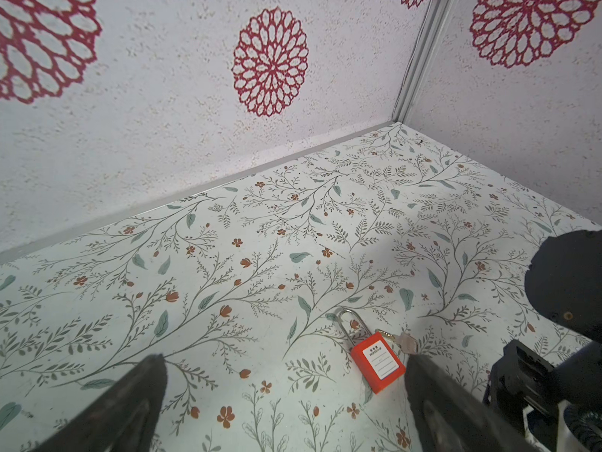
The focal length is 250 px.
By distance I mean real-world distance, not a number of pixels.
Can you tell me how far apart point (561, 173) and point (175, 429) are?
0.82 meters

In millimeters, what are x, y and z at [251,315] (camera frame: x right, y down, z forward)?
(-65, 106, 320)

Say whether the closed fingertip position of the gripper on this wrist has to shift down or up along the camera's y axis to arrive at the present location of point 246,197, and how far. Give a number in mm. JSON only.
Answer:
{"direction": "up", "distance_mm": 101}

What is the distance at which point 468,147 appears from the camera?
0.71 m

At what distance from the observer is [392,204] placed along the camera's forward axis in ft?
1.64

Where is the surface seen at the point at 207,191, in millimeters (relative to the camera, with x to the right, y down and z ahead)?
(-179, -61, 469)

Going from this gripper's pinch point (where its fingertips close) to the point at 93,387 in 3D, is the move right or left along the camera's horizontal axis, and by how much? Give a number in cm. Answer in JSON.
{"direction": "left", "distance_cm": 20.7}

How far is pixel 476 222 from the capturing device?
1.612ft

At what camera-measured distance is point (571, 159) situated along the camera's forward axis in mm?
565

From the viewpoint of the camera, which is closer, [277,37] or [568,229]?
[277,37]

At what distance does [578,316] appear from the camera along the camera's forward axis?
0.499ft

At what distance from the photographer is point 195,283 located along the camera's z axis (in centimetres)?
34.0

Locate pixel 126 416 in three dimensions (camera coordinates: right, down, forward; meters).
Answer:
(-0.050, 0.051, 0.070)

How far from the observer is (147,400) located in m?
0.08

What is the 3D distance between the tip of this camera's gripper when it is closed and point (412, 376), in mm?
48

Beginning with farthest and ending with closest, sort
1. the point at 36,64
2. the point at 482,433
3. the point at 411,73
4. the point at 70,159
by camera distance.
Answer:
the point at 411,73 → the point at 70,159 → the point at 36,64 → the point at 482,433

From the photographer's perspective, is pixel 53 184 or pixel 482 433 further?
pixel 53 184

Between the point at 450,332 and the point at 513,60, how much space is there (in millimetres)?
589

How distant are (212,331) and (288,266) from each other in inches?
5.13

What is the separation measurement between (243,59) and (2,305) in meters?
0.47

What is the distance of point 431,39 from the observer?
666 mm

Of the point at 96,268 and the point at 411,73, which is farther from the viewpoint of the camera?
the point at 411,73

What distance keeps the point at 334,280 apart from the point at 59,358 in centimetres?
33.4

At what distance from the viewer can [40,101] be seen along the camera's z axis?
29.7 centimetres

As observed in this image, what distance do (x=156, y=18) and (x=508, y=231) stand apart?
647 millimetres

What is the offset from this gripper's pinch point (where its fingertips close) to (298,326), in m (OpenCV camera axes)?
(0.002, 0.067, 0.224)

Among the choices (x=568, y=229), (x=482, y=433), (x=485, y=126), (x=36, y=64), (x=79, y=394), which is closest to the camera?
(x=482, y=433)
